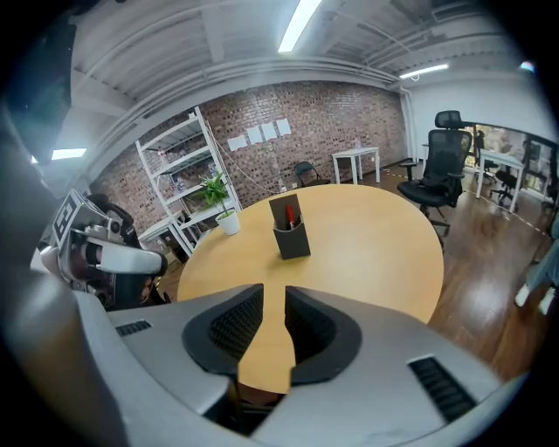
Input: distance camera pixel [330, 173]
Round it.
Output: Roughly 2.6 m.
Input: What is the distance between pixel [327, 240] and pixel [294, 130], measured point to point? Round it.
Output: Roughly 2.5 m.
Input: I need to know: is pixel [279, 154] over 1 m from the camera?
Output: Yep.
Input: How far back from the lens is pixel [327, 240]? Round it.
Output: Roughly 0.4 m.
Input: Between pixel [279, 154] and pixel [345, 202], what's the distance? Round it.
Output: Roughly 2.0 m.
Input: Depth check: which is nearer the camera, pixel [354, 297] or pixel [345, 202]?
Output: Pixel [354, 297].
